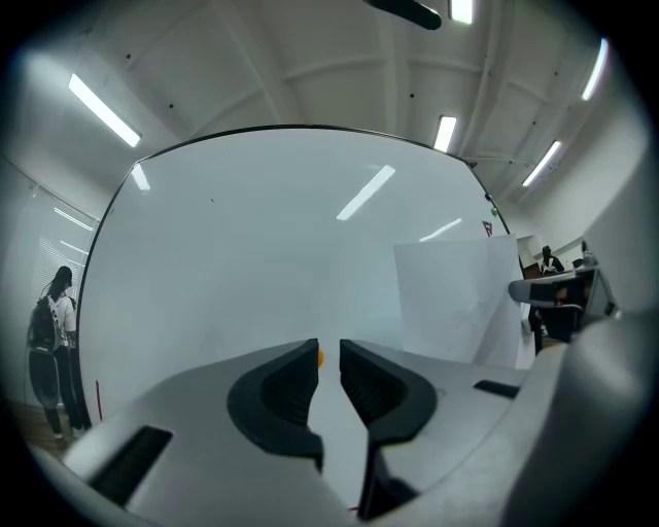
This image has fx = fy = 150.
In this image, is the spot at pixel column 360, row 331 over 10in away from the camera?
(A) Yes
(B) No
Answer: (B)
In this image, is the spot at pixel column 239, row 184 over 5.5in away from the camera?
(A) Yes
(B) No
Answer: (A)
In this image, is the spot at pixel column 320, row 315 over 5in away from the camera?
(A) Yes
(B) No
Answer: (A)
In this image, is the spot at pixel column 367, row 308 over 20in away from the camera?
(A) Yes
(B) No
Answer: (B)
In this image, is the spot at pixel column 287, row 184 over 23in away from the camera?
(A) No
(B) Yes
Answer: (A)
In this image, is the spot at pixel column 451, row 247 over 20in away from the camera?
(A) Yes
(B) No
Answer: (B)
